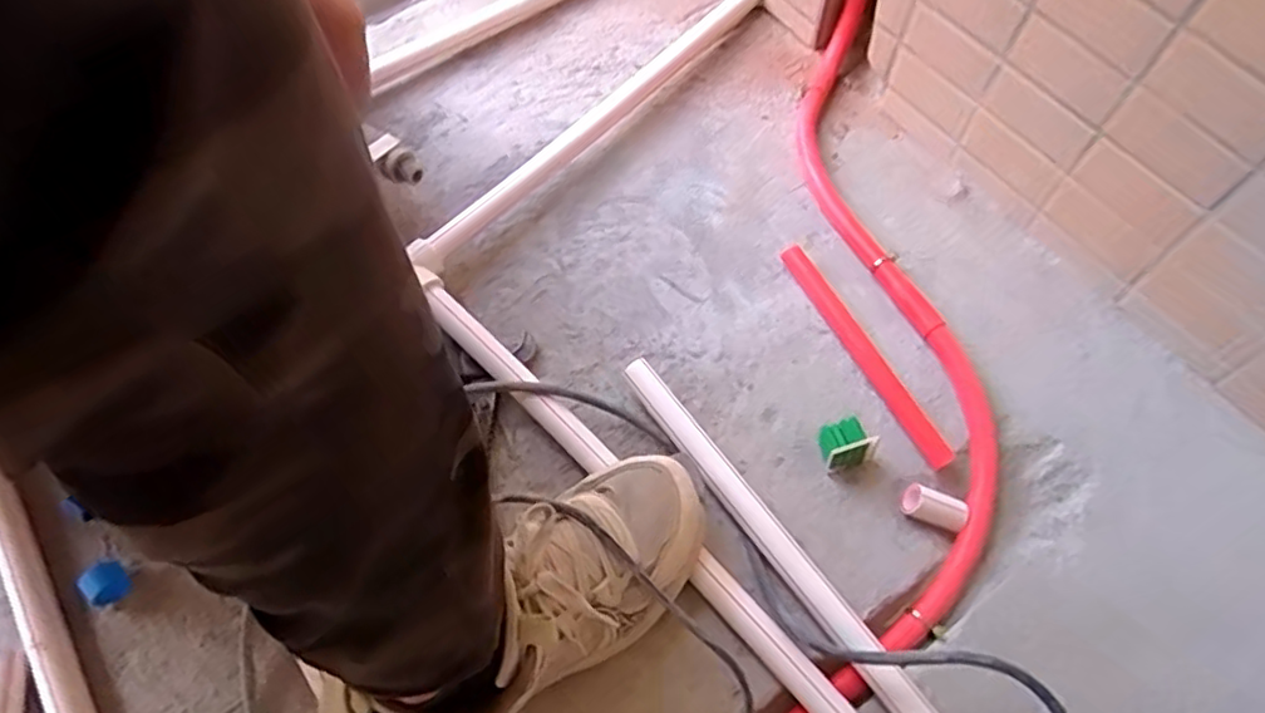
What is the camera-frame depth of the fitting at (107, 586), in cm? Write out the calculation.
Edge pixels: (83, 598), (126, 570)
Physical size across the line of sight ≈ 3.9 cm
Size in pixels = √((126 − 83)² + (598 − 570)²) = 51 px
Focal length ≈ 740 px
Distance from the camera = focal length × physical size ÷ size in pixels = 740 × 3.9 ÷ 51 = 56.6 cm
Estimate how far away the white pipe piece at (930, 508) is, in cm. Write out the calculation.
Edge pixels: (902, 496), (967, 521)
Physical size across the line of sight ≈ 5.5 cm
Size in pixels = √((967 − 902)² + (521 − 496)²) = 70 px
Distance from the camera = focal length × physical size ÷ size in pixels = 740 × 5.5 ÷ 70 = 58.1 cm
